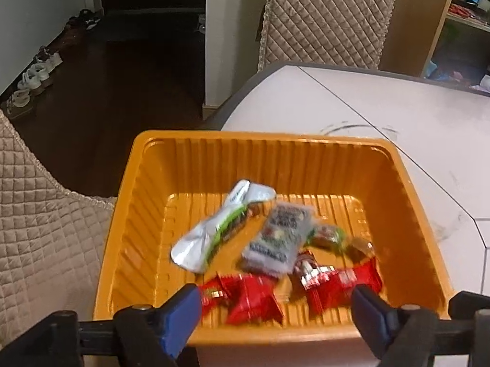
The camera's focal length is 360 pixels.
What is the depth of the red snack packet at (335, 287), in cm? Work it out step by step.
Physical span ≈ 6.7 cm
Opposite edges: (307, 297), (378, 273)
Span in pixels = √((378 - 307)² + (297 - 273)²) = 75 px
Depth = focal length · physical span / span in pixels = 360 · 6.7 / 75 = 32.2 cm
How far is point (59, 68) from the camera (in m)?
1.92
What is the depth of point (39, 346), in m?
0.07
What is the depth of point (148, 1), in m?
2.49
